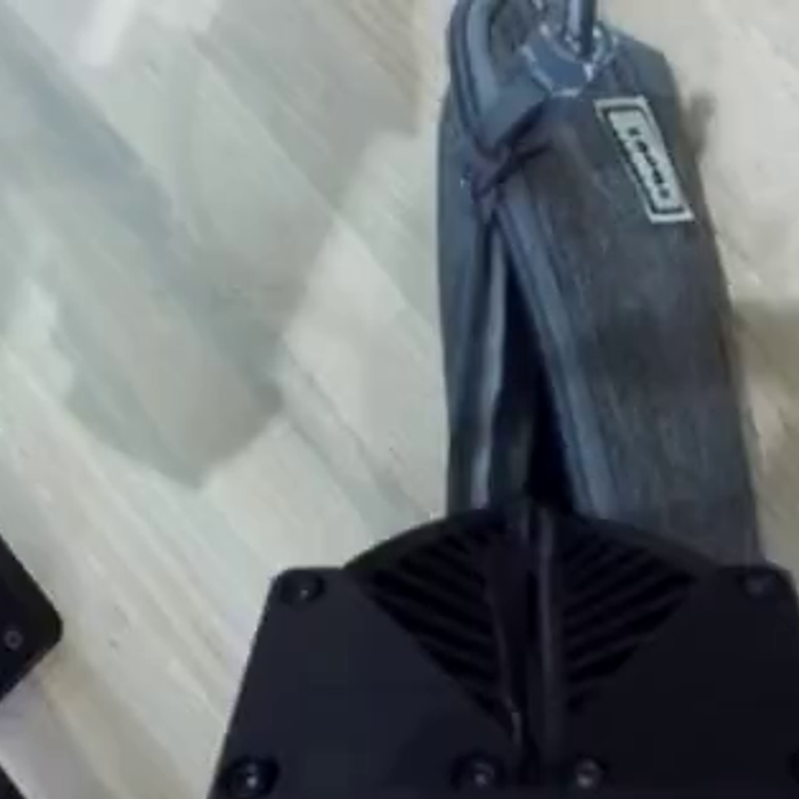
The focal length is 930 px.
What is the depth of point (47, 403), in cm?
36.3
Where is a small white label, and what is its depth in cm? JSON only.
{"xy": [627, 113], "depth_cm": 24.3}
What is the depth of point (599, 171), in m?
0.23
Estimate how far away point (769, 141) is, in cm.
28.0
